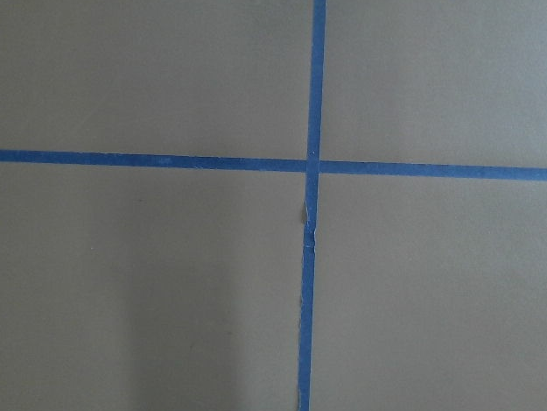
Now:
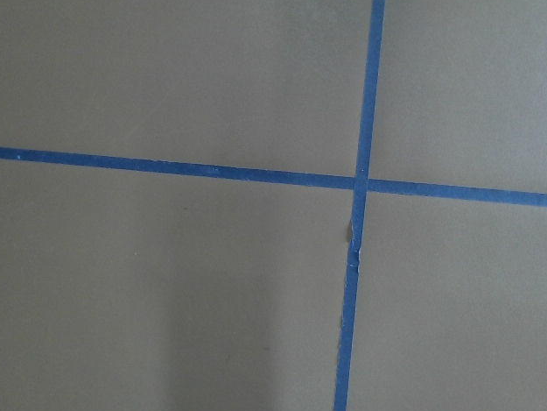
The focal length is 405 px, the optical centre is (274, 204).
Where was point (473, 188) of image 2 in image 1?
[419, 165]
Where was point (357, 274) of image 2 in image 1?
[314, 254]
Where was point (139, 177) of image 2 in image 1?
[90, 171]
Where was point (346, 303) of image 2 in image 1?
[304, 283]
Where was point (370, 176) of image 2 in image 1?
[321, 158]
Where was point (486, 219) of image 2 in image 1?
[433, 194]
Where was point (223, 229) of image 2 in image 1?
[179, 218]
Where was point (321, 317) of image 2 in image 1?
[281, 298]
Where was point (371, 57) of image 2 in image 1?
[316, 40]
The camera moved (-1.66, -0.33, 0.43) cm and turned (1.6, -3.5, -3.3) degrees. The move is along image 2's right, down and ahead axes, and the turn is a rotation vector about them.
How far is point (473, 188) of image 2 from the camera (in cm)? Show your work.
Same point in image 1: (419, 165)
Lens distortion: small
Corrected for the turn = (419, 165) rotated by (-1.6, 3.5, 3.3) degrees = (449, 185)
Shift in x = 449 - 473 = -24 px
Pixels from centre = 449 - 274 = 175 px
Depth = (focal length * move right - pixels from centre * move ahead) / shift = (405 * (-1.66) - 175 * 0.43) / (-24) = (-672.3 - 75.25) / (-24) = -747.55 / (-24) = 31.1 cm
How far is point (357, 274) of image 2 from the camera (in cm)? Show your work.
Same point in image 1: (314, 254)
Lens distortion: small
Corrected for the turn = (314, 254) rotated by (-1.6, 3.5, 3.3) degrees = (336, 269)
Shift in x = 336 - 357 = -21 px
Pixels from centre = 336 - 274 = 62 px
Depth = (focal length * move right - pixels from centre * move ahead) / shift = (405 * (-1.66) - 62 * 0.43) / (-21) = (-672.3 - 26.66) / (-21) = -698.96 / (-21) = 33.3 cm
